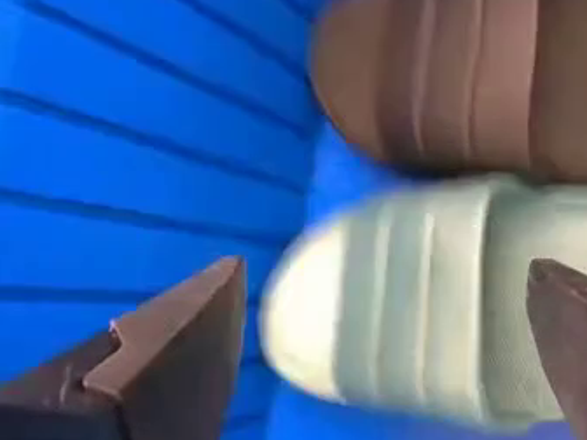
To center on the sage green slide, the arm must translate right.
Looking through the wrist camera, the vertical separation between the gripper's forward line and the sage green slide is 7.6 cm down.
